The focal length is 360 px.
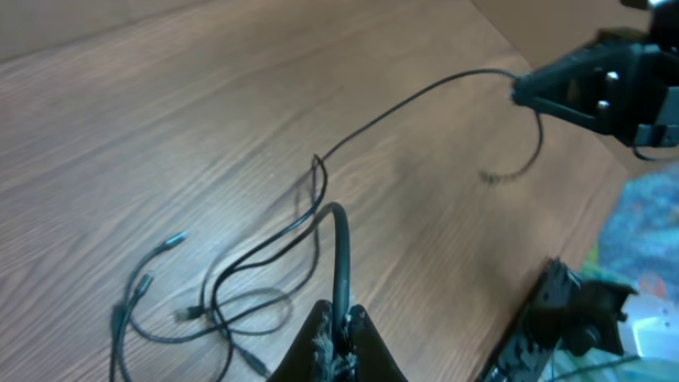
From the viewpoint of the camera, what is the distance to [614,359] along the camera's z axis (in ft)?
1.492

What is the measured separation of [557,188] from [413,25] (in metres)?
0.464

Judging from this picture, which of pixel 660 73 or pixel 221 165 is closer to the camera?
pixel 660 73

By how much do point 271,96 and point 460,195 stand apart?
37.0 centimetres

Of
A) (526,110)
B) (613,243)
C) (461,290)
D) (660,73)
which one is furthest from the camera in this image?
(613,243)

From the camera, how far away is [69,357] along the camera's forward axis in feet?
1.231

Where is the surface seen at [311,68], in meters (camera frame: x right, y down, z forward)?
(-0.050, -0.217, 0.636)

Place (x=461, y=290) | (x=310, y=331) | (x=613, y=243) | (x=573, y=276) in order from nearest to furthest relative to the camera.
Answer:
(x=310, y=331) < (x=461, y=290) < (x=573, y=276) < (x=613, y=243)

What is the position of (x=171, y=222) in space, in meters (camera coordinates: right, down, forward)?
(-0.215, 0.041, 0.459)

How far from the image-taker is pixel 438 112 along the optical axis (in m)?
0.704

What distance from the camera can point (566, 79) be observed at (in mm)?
267

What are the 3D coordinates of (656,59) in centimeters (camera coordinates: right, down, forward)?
(21.9, -9.1, 24.3)

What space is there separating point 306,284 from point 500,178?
0.441m

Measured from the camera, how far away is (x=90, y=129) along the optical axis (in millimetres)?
470

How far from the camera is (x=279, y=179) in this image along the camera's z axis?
0.533 meters

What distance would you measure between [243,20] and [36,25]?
287mm

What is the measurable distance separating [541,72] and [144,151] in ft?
1.539

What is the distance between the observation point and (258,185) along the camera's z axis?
0.519 metres

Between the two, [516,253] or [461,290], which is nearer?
[461,290]

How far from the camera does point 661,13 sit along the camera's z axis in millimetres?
240

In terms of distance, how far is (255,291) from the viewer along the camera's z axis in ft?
1.517

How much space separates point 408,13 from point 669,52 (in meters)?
0.633

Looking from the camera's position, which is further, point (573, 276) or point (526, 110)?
point (526, 110)
